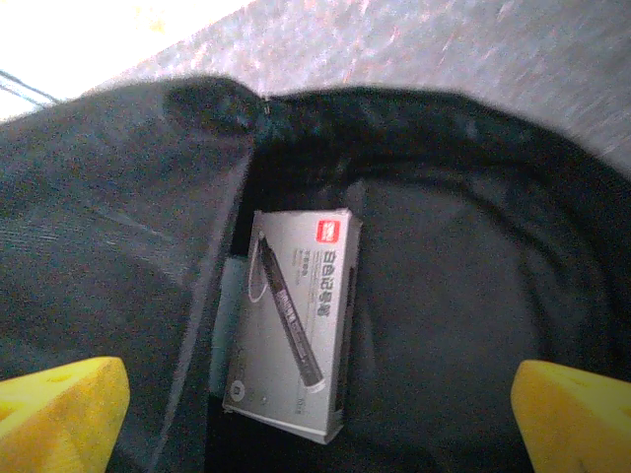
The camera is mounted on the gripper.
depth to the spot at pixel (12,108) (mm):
633
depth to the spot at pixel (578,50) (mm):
284
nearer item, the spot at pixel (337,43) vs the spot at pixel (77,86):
spot at pixel (337,43)
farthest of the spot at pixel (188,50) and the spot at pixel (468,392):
spot at pixel (188,50)
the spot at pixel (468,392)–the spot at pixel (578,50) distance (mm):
259
